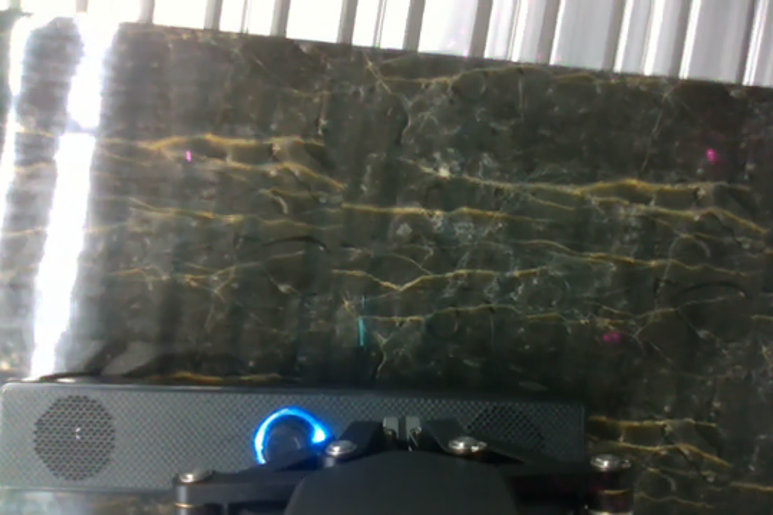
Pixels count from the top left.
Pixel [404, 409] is 5.4 cm above the work surface.
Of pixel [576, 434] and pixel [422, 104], pixel [422, 104] is lower.
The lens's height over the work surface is 39.0 cm.
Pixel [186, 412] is 5.7 cm above the work surface.
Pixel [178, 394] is 5.6 cm above the work surface.
